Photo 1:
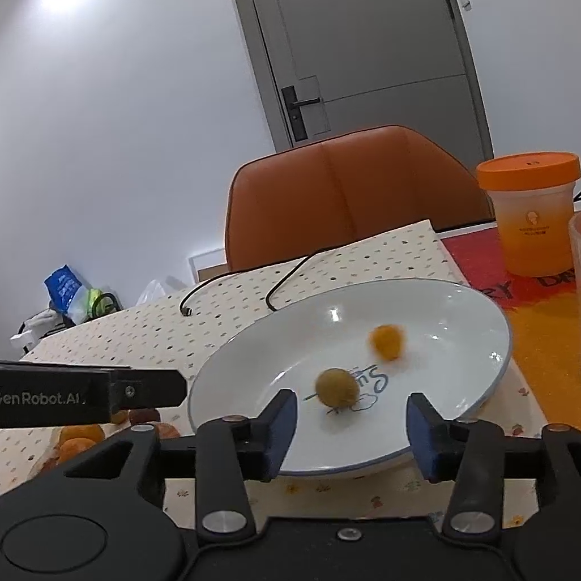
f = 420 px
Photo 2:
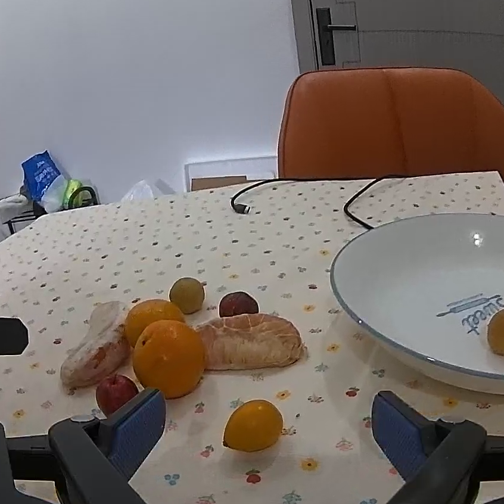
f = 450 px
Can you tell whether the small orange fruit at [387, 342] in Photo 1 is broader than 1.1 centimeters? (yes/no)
yes

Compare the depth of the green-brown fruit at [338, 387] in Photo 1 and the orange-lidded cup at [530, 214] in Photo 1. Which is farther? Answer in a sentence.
Of the green-brown fruit at [338, 387] in Photo 1 and the orange-lidded cup at [530, 214] in Photo 1, the one farther from the camera is the orange-lidded cup.

